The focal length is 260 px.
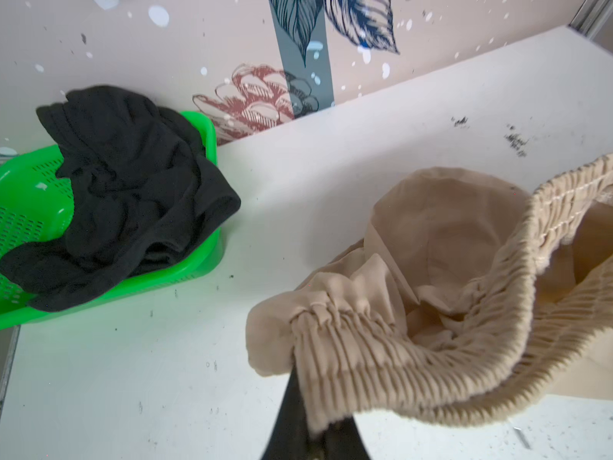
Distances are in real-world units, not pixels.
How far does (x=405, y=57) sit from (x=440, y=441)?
575mm

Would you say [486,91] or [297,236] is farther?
[486,91]

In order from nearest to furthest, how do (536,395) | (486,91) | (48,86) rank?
(536,395)
(48,86)
(486,91)

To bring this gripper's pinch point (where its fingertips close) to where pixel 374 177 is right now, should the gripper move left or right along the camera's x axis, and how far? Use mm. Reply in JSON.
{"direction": "right", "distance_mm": 111}

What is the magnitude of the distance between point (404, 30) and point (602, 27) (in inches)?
17.65

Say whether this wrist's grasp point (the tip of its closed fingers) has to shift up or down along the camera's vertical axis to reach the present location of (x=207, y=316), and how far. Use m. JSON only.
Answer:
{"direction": "down", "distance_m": 0.063}

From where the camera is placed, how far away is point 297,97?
50.0cm

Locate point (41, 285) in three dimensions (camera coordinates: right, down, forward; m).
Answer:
(-0.358, 0.070, 0.358)

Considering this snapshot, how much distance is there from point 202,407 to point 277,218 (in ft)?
0.824

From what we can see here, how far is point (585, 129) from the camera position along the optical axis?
0.408 meters

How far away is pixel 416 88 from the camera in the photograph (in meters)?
0.504

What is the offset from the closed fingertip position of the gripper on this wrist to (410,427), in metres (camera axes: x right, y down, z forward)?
(0.111, 0.149, 0.185)

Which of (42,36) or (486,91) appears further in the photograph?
(486,91)

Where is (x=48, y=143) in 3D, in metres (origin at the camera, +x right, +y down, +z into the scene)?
(-0.424, -0.132, 0.431)

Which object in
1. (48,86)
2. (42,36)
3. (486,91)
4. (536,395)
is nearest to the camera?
(536,395)

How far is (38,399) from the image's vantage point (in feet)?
1.146

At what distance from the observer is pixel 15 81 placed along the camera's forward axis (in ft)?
1.170

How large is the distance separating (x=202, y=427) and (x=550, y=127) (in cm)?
65.8

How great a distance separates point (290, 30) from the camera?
16.19 inches

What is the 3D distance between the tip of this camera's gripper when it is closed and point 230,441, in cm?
28.2

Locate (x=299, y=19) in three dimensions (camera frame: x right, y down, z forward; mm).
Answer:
(-10, -311, 402)

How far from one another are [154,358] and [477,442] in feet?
1.277

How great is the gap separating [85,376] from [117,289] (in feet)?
0.523

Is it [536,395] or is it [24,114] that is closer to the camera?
[536,395]

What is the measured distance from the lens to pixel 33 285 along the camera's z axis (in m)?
0.359

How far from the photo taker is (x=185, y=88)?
0.429 metres

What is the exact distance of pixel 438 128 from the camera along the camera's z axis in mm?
452
